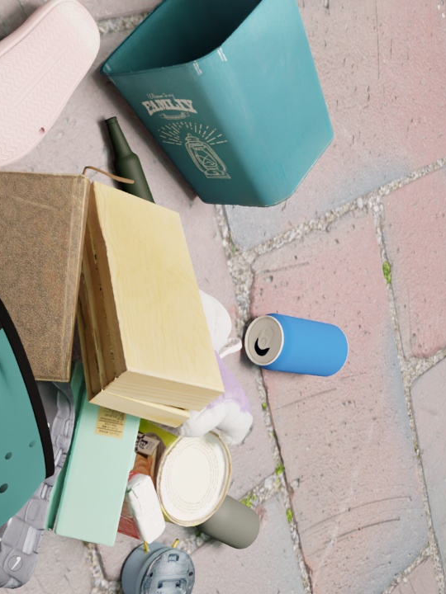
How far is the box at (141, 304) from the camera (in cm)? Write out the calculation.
Edges: (104, 184), (164, 425)
Actual size ~ 26.9 cm
Size in pixels = sqrt((164 - 104)**2 + (425 - 184)**2) = 248 px
Focal length ~ 760 px
Distance = focal length * actual size / size in pixels = 760 * 26.9 / 248 = 82.4 cm
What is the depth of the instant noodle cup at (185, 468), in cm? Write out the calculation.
Edges: (141, 421), (204, 521)
Actual size ~ 14.7 cm
Size in pixels = sqrt((204 - 141)**2 + (521 - 421)**2) = 118 px
Distance = focal length * actual size / size in pixels = 760 * 14.7 / 118 = 94.7 cm
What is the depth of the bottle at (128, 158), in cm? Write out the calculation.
Edges: (112, 116), (141, 198)
Actual size ~ 10.4 cm
Size in pixels = sqrt((141 - 112)**2 + (198 - 116)**2) = 87 px
Distance = focal length * actual size / size in pixels = 760 * 10.4 / 87 = 90.9 cm
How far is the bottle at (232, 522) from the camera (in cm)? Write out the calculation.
Edges: (214, 513), (256, 538)
Actual size ~ 6.6 cm
Size in pixels = sqrt((256 - 214)**2 + (538 - 513)**2) = 49 px
Distance = focal length * actual size / size in pixels = 760 * 6.6 / 49 = 102.4 cm
